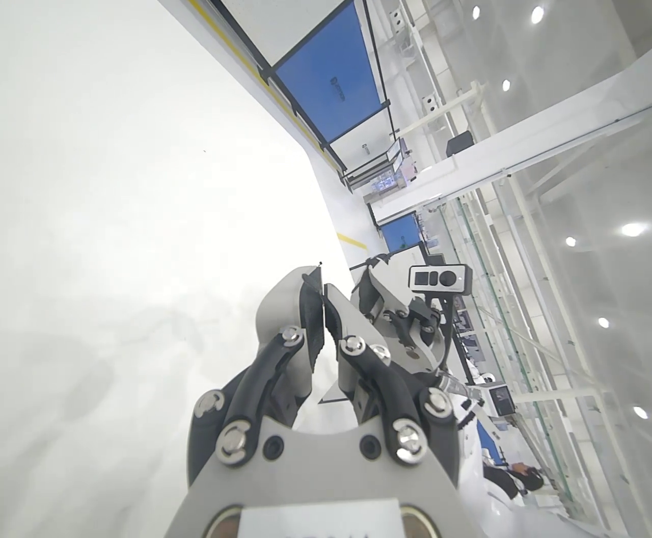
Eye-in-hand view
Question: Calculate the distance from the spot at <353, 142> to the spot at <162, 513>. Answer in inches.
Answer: 152.2 in

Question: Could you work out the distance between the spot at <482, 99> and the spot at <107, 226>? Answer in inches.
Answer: 242.9 in

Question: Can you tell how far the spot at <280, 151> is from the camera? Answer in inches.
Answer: 19.7 in

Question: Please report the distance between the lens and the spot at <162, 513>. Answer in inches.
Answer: 5.6 in

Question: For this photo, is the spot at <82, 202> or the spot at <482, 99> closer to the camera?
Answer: The spot at <82, 202>

